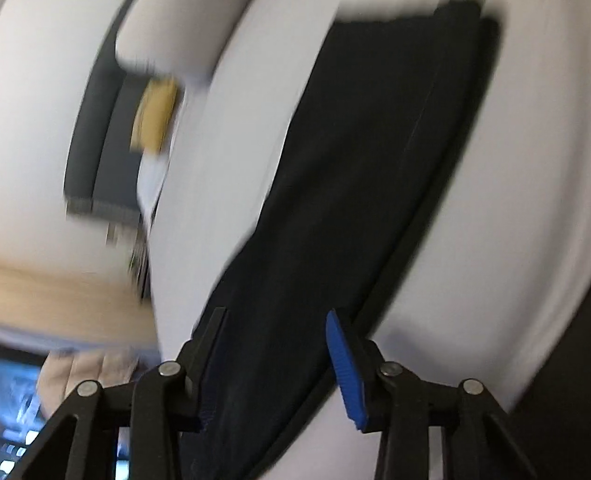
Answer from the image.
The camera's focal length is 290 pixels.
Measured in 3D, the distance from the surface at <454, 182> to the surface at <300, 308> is 14.2 cm.
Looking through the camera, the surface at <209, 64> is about 76.2 cm away.
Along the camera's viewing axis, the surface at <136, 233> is 197.9 cm out.
